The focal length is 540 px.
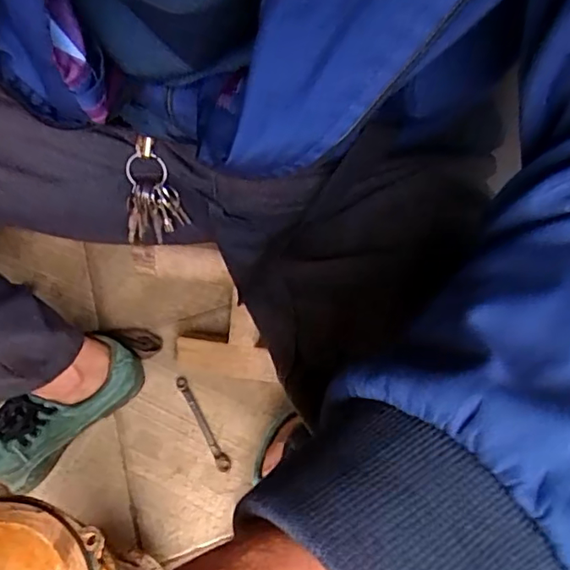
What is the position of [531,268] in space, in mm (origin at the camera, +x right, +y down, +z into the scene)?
(77, -5, 168)

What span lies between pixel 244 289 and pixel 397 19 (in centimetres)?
29.6

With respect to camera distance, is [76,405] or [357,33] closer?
[357,33]

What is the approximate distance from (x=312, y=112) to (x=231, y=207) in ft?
0.79

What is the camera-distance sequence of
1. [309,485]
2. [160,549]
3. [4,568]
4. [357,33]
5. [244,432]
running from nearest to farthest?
[309,485]
[357,33]
[4,568]
[160,549]
[244,432]

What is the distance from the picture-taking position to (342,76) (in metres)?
0.21

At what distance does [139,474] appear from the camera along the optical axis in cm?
66.5

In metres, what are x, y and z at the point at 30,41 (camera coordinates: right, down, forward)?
(-0.128, -0.123, 0.271)

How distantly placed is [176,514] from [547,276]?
580mm

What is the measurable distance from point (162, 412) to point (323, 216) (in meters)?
0.42

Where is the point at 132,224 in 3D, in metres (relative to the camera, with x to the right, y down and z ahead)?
(-0.142, -0.056, 0.500)

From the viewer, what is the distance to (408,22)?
0.641ft

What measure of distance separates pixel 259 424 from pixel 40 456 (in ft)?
0.86

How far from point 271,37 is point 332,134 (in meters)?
0.05

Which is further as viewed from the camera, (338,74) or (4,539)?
(4,539)

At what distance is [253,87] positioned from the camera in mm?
216

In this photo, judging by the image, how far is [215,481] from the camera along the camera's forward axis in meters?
0.65

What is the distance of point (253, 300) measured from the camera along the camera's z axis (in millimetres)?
451

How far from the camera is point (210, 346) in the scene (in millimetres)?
712

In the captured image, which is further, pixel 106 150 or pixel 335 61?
pixel 106 150

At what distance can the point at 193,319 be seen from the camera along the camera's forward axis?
0.78m

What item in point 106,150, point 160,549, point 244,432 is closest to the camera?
point 106,150

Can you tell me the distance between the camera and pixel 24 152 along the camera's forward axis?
1.423ft
